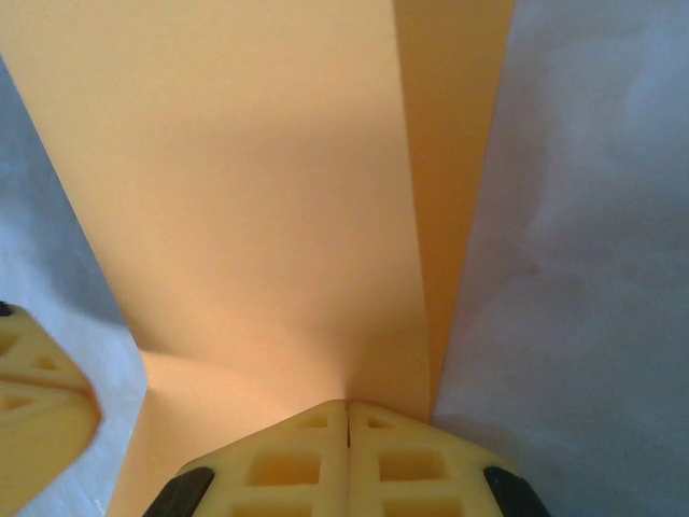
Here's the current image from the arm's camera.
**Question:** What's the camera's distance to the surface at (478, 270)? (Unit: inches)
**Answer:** 2.8

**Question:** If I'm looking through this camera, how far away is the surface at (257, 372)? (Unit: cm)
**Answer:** 10.7

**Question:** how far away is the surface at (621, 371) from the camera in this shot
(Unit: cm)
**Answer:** 6.2

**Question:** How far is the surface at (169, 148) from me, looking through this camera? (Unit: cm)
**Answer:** 10.8

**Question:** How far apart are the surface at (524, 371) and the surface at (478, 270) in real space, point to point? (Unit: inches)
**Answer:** 0.7

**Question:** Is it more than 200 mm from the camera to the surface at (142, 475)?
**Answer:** no

